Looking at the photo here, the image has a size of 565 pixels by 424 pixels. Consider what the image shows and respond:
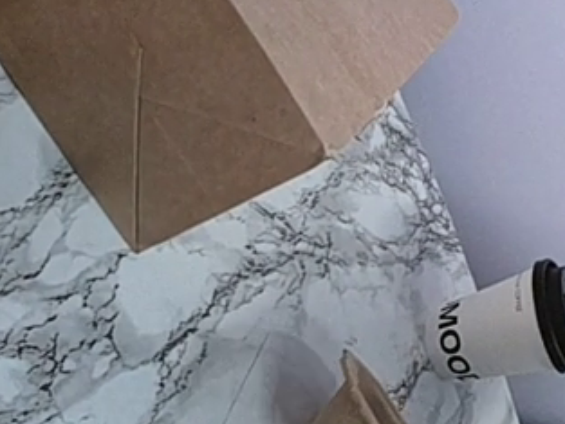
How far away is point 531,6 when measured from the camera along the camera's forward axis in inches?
23.33

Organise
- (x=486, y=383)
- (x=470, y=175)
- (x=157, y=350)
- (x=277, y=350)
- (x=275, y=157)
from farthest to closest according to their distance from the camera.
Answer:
(x=470, y=175)
(x=486, y=383)
(x=277, y=350)
(x=157, y=350)
(x=275, y=157)

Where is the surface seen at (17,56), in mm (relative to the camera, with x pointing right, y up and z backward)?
(-121, 74, -258)

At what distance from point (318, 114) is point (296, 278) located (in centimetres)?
17.3

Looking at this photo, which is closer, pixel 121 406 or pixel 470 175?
pixel 121 406

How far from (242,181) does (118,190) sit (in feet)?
0.220

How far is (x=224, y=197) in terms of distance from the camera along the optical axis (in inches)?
9.77

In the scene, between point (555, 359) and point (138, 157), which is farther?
point (555, 359)

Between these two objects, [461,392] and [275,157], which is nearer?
[275,157]

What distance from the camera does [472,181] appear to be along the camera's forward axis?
65.8cm

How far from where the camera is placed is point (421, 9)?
37.8 cm

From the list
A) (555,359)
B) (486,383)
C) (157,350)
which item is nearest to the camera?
(157,350)

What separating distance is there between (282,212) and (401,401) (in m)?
0.166

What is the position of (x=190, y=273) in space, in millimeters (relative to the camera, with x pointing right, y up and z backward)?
(-47, -31, -311)

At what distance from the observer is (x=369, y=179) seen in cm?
49.6

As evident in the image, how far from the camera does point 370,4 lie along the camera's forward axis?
0.308 meters

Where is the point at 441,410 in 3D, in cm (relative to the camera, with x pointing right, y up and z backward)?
(13.1, -15.9, -46.6)

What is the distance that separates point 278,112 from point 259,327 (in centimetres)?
15.5

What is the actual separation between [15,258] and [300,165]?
12.4 cm

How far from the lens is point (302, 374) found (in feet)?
1.151

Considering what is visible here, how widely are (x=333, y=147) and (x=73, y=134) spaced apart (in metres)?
0.123

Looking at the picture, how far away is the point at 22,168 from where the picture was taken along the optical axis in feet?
0.836

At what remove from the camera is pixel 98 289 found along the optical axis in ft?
0.869
